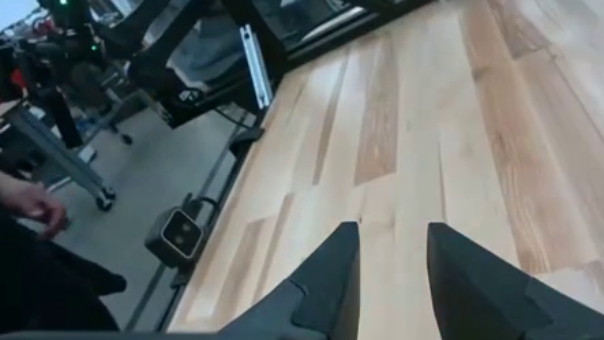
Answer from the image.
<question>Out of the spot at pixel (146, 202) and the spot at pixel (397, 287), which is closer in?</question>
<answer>The closer one is the spot at pixel (397, 287).</answer>
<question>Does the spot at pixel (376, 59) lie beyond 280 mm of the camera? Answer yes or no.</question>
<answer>yes</answer>
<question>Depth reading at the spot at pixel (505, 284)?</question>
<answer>Maybe 70 mm.</answer>
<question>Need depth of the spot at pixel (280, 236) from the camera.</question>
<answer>Somewhere near 433 mm.</answer>
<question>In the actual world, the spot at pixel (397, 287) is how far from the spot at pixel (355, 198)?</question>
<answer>They're about 121 mm apart.</answer>
